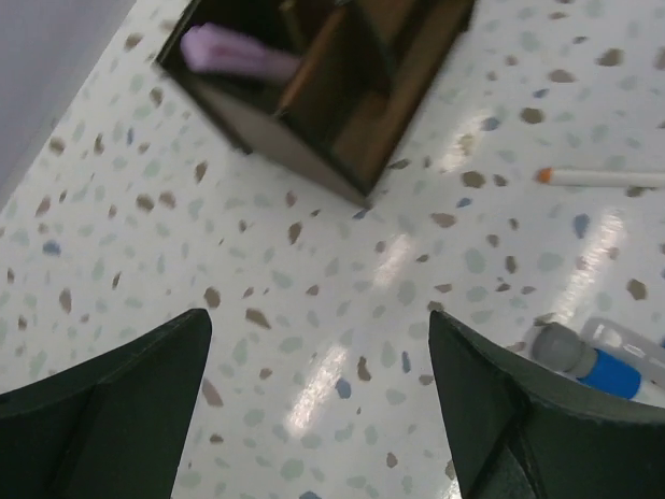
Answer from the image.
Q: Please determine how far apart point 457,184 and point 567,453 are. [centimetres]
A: ~29.9 cm
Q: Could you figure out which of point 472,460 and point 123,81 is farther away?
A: point 123,81
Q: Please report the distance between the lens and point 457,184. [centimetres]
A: ~33.9 cm
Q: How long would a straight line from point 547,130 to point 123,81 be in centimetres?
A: ~39.5 cm
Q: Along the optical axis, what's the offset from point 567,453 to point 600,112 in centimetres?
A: ~26.6 cm
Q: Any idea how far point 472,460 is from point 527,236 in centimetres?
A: ~25.8 cm
